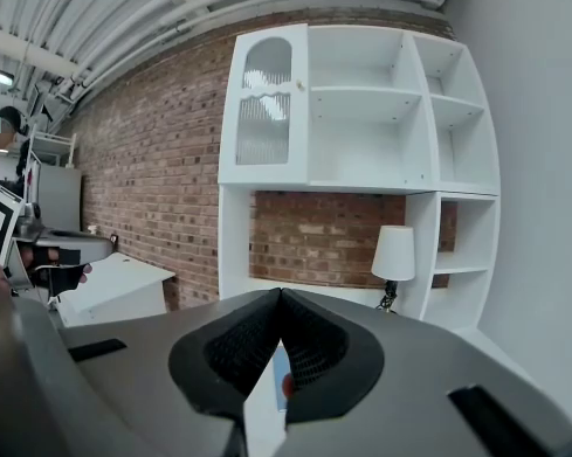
Tell me: the spot at (377, 219) or the spot at (248, 134), which is nearer the camera?
The spot at (248, 134) is nearer.

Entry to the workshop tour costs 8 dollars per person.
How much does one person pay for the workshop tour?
8 dollars

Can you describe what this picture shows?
A gripper's dark fingers point toward a white shelving unit with a glass-paned cabinet door and a small lamp, set in front of a brick wall.

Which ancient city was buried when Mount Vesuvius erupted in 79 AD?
The Roman city of Pompeii was buried by the eruption.

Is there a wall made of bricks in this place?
Yes, there is.

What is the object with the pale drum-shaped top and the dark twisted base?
A table lamp

What's the camera depth reading for the spot at (392, 254)? A rough figure will do.
Roughly 0.55 m.

